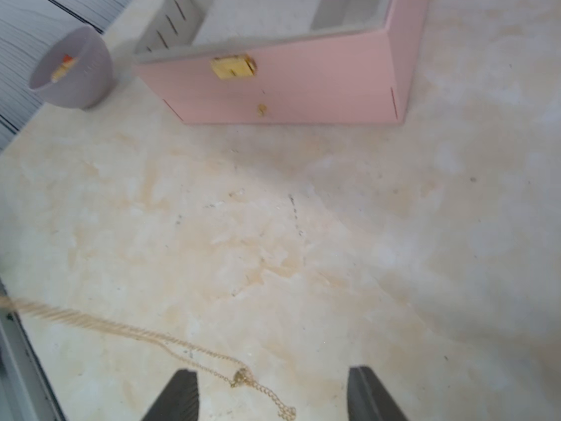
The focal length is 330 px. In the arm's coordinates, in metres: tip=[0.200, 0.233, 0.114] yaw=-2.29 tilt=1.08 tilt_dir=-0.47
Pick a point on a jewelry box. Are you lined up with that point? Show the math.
Jewelry box: at (288, 82)
Spot straight below the gripper: (357, 390)
Gap right in the picture: about -0.017 m
Gap up in the picture: about 0.180 m
Picture right, in the arm's axes = (cos(yaw), sin(yaw)) = (cos(-2.29), sin(-2.29)) = (-0.659, -0.752)
Picture up, in the arm's axes = (-sin(yaw), cos(yaw)) = (0.752, -0.659)
Move = gap right * picture right + gap up * picture up = -0.017 * (-0.659, -0.752) + 0.180 * (0.752, -0.659) = (0.147, -0.106) m
Target = tip + move = (0.200, 0.233) + (0.147, -0.106) = (0.347, 0.127) m
Distance to move = sqrt(0.147^2 + (-0.106)^2) = 0.181 m
Lined up (within 0.02 m)? 0.181 >= 0.02, so no
